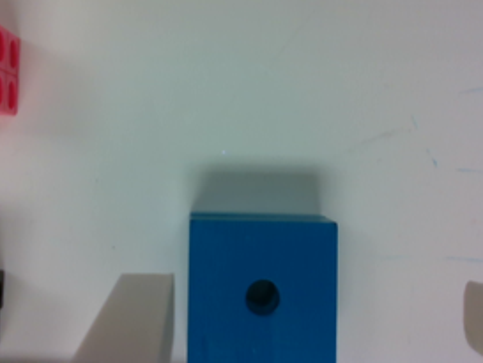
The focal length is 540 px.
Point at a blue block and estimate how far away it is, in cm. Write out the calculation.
Location: (264, 280)
Opposite edges: (190, 287), (335, 290)
Apparent span = sqrt((335 - 190)**2 + (290 - 287)**2) = 145 px
Physical span ~ 6.2 cm
Depth = focal length * physical span / apparent span = 540 * 6.2 / 145 = 23.1 cm
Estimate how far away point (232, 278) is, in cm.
23.4
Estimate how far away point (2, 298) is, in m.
0.262
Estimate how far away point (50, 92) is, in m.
0.266
